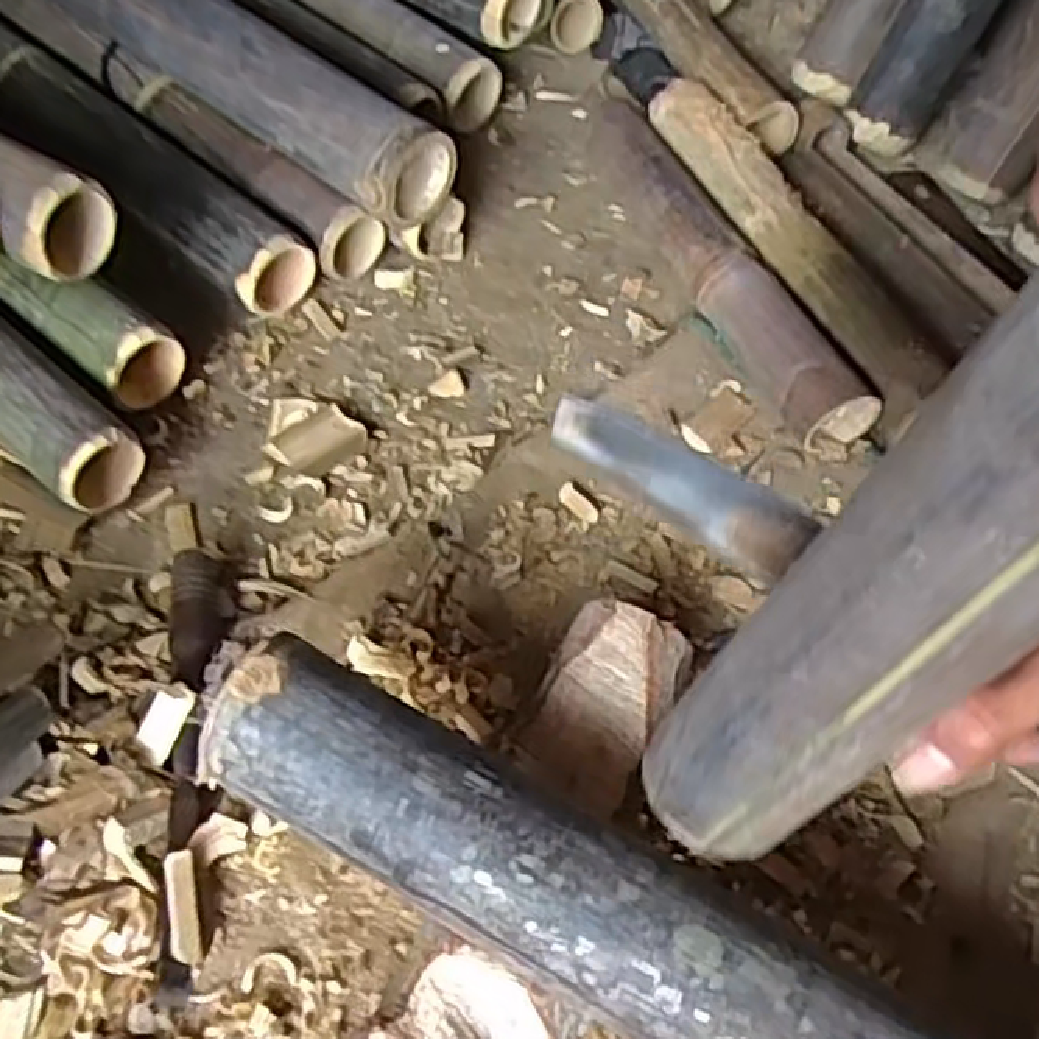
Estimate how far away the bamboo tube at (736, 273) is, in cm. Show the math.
Edges: (595, 113), (863, 438)
Physical size ≈ 32.5 cm
Size in the image = sqrt((863 - 595)^2 + (438 - 113)^2) = 421 px
Focal length ≈ 1040 px
Distance = focal length * physical size / size in the image = 1040 * 32.5 / 421 = 80.3 cm
